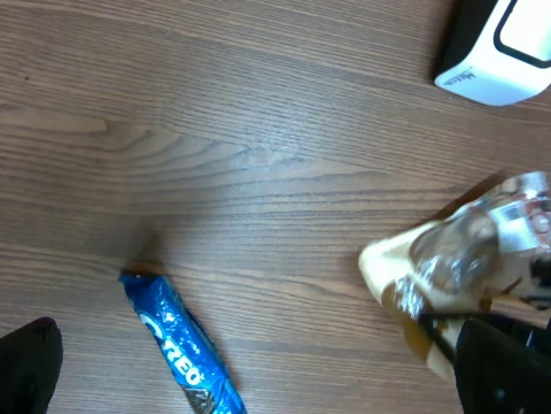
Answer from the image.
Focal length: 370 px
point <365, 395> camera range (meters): 0.421
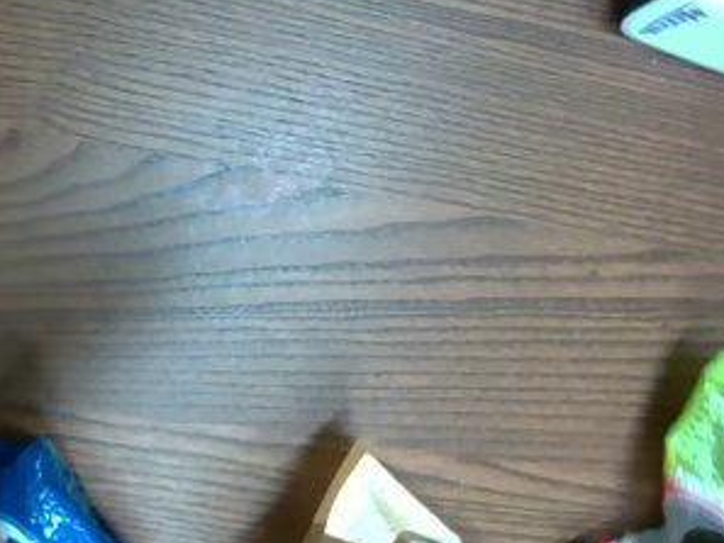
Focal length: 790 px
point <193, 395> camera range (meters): 0.361
